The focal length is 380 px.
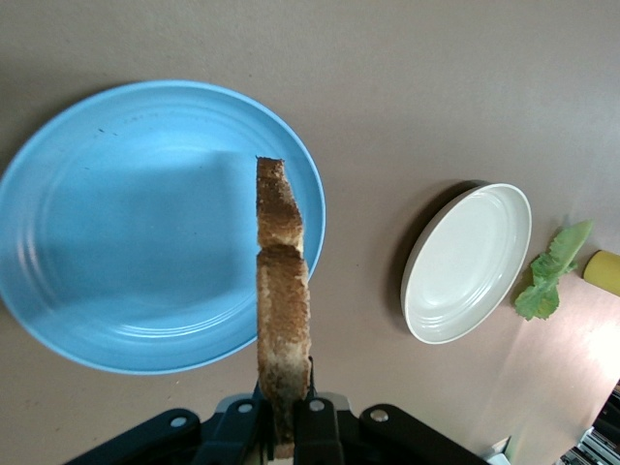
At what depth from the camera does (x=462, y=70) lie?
330 mm

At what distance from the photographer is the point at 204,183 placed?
9.75 inches

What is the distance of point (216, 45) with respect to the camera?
0.226 meters

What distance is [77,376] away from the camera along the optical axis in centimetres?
26.2

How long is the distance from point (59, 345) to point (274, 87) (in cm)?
21.0

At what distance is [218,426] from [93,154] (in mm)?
170

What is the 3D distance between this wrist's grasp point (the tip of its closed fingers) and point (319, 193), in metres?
0.143

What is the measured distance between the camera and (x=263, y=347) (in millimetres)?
112

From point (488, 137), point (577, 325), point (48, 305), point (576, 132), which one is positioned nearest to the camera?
point (48, 305)

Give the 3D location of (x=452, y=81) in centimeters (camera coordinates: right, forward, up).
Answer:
(12.4, 33.0, 13.7)

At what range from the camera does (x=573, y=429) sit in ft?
3.564

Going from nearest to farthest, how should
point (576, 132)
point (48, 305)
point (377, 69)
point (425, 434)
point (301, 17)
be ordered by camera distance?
point (425, 434) < point (48, 305) < point (301, 17) < point (377, 69) < point (576, 132)

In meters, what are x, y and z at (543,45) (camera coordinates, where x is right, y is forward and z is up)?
(0.230, 0.371, 0.191)

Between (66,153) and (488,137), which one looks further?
(488,137)

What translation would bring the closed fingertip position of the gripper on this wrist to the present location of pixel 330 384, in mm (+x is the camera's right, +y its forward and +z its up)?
(30, 248, -100)

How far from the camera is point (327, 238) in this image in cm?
32.9

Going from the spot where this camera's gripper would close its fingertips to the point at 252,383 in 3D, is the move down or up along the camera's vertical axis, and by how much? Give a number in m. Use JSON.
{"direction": "down", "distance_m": 0.075}

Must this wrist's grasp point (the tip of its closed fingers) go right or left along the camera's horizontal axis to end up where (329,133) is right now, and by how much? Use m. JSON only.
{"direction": "right", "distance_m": 0.023}

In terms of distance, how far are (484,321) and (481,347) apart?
2.09 inches

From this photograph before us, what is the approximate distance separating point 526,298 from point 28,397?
59.4 cm

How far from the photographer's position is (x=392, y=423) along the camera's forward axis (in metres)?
0.106

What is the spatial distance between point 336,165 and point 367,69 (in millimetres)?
75

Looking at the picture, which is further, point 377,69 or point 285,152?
point 377,69

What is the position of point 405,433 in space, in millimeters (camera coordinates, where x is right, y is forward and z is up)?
(25, 101, -53)

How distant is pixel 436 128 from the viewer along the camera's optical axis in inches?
13.46

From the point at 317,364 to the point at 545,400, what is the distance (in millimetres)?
732

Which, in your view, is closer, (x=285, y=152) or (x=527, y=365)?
(x=285, y=152)
